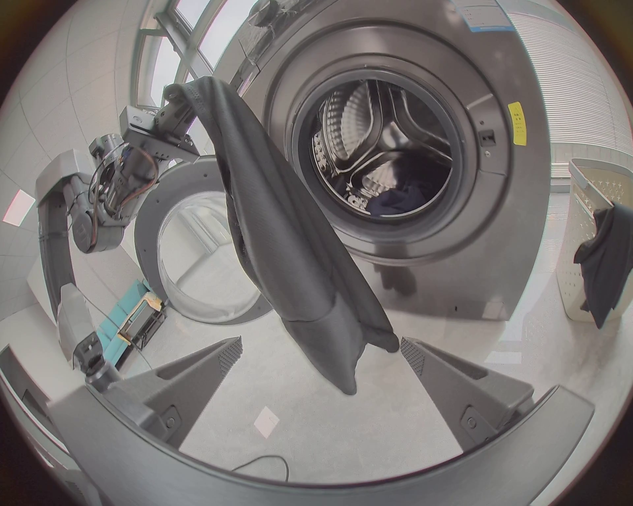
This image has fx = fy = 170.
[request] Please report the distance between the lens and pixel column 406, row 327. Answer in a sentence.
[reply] In camera coordinates, pixel column 406, row 327 has a depth of 46.7 cm.
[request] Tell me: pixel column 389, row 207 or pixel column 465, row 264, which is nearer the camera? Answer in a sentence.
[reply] Measured from the camera, the closer of pixel column 389, row 207 and pixel column 465, row 264 is pixel column 465, row 264.
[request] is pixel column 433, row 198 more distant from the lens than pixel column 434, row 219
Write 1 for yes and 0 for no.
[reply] 1
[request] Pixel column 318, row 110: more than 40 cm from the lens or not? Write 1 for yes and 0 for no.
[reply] 0
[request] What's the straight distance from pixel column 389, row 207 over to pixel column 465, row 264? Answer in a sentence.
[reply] The distance of pixel column 389, row 207 from pixel column 465, row 264 is about 21.5 cm.
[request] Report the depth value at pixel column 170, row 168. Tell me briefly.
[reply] The depth of pixel column 170, row 168 is 27.4 cm.
